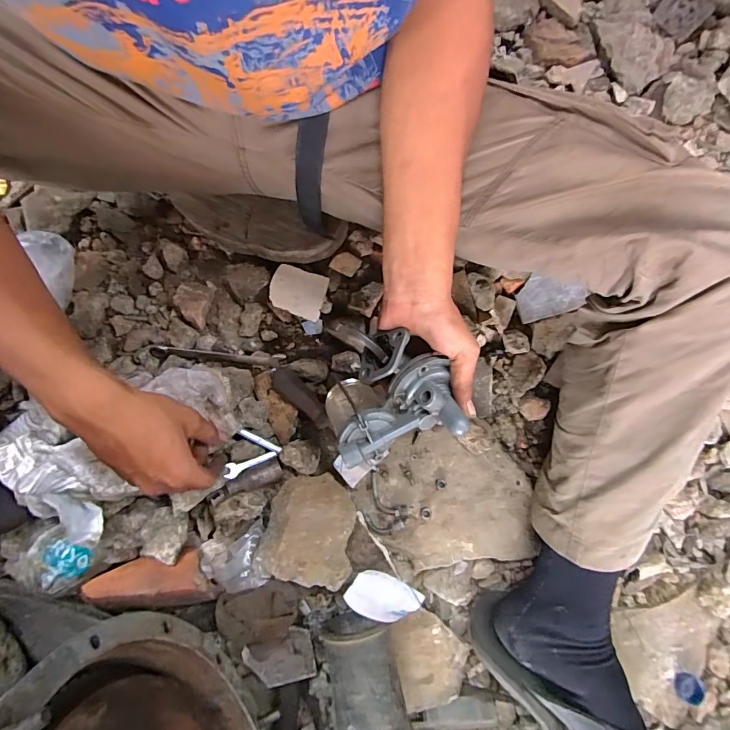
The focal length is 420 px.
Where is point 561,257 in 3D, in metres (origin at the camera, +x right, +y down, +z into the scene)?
(0.163, -0.090, 0.340)

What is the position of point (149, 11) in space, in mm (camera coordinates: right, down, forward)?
(-119, -196, 226)

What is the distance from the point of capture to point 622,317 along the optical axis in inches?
14.33

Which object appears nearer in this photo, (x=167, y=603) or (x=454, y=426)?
(x=454, y=426)

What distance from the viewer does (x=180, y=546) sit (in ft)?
1.604

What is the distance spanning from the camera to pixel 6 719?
234mm

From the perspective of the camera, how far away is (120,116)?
1.136 ft

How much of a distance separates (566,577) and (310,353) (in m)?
0.386

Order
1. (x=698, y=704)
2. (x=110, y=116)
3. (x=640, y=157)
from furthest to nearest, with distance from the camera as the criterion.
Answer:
(x=698, y=704) → (x=110, y=116) → (x=640, y=157)

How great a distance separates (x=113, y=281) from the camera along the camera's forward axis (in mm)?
551

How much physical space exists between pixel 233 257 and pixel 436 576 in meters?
0.474

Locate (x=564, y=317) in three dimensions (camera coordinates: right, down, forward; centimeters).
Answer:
(26.3, -6.4, 54.9)

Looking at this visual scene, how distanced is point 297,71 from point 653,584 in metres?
0.664

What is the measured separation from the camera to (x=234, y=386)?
0.534 m

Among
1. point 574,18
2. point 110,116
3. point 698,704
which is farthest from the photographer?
point 574,18

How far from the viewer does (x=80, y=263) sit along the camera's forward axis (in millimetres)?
536

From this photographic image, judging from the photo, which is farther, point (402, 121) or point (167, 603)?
point (167, 603)

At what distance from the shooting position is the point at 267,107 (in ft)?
0.988

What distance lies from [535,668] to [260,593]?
30.4 cm

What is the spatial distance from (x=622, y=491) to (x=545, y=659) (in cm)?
20.3

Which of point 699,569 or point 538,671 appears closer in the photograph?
point 538,671

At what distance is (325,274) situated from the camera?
562 mm

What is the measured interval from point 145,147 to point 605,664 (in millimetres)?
663
